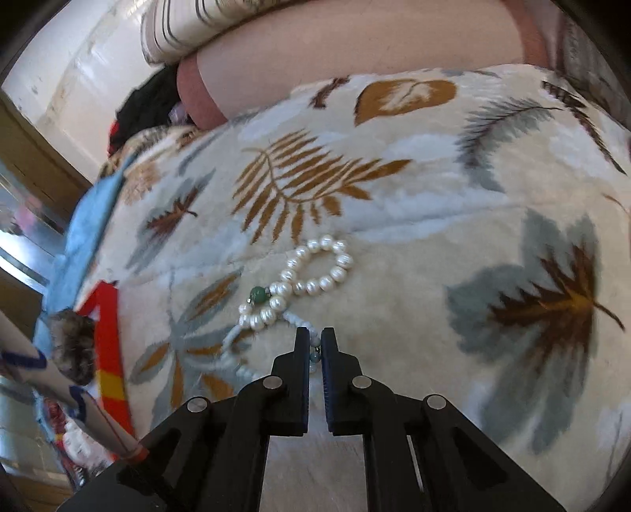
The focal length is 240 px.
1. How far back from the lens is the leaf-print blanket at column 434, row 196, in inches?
About 5.7 inches from the camera.
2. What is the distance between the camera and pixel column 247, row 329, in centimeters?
Roughly 15.2 centimeters.
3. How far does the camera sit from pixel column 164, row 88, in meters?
About 0.405 meters from the camera.
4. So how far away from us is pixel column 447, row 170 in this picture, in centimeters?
Depth: 14.9 centimeters.
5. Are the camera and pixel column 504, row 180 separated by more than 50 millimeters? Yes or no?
Yes
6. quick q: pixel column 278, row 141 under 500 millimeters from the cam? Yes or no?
Yes
